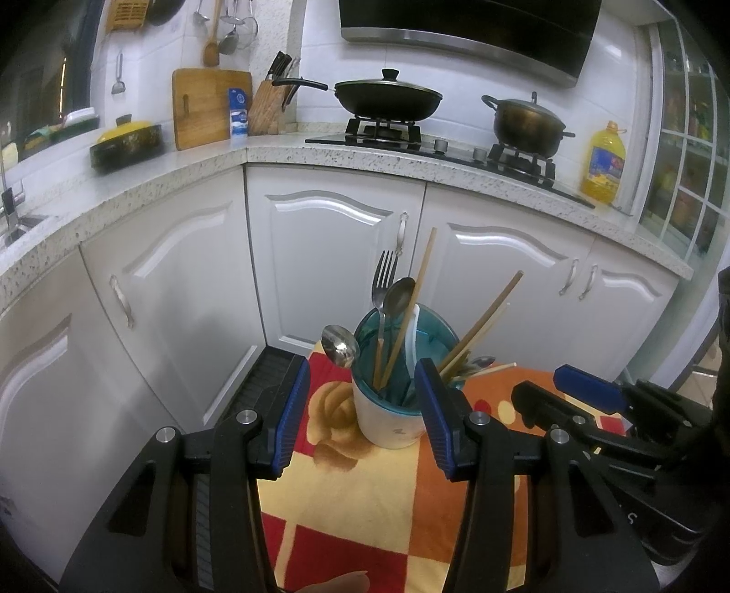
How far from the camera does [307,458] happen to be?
0.967ft

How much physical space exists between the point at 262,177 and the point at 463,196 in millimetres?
485

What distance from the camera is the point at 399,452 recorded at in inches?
12.21

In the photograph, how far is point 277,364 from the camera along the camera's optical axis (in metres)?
1.003

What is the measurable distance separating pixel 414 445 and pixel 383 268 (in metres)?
0.224

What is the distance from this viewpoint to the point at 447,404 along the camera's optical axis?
82 mm

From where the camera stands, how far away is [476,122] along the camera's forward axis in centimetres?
88.4

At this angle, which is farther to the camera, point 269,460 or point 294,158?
point 294,158

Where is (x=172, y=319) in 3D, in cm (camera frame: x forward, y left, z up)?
(50.6, 40.6, -4.4)

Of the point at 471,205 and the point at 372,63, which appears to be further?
the point at 372,63

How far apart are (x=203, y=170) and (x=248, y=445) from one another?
22.55 inches

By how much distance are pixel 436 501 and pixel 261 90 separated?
46.91 inches

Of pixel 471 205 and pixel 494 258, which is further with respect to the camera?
pixel 494 258

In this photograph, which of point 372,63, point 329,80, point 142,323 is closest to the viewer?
point 142,323

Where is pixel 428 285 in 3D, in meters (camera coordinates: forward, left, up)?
(0.706, -0.172, 0.035)

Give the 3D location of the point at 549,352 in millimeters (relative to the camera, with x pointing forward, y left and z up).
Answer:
(724, -583, -166)

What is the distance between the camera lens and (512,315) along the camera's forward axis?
0.690 m

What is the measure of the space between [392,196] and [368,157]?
0.106 metres

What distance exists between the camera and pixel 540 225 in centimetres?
53.5

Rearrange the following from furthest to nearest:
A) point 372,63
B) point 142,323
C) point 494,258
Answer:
point 372,63
point 494,258
point 142,323

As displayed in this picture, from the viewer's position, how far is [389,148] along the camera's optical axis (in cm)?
59.7

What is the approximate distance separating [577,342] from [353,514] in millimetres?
813

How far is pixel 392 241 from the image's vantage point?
25.90 inches
